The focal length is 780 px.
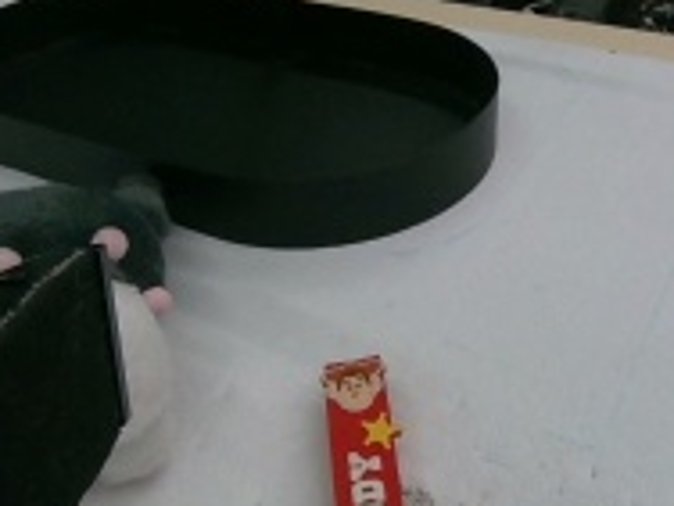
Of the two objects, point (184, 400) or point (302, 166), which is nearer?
point (184, 400)

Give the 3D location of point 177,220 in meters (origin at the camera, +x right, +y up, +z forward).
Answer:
(-0.061, 0.013, 0.308)

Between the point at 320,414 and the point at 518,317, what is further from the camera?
the point at 518,317

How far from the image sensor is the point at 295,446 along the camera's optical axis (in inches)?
8.55

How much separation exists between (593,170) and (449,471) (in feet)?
0.528

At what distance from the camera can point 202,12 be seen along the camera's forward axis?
44.9cm

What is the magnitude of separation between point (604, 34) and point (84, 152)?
324mm

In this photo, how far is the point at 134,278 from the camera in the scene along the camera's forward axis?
0.234 meters

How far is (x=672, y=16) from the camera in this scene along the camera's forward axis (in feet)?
6.331

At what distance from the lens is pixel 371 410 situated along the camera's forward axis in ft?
0.676

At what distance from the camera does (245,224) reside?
0.952 ft

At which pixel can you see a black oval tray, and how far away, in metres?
(363, 199), 0.279 metres

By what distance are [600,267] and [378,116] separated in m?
0.141

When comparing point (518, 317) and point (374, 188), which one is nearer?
point (518, 317)

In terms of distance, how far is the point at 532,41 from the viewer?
0.420 m

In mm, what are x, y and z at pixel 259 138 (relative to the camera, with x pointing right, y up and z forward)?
(-34, 52, 358)

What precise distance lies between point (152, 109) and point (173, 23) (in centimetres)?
9.4

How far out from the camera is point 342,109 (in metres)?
0.371
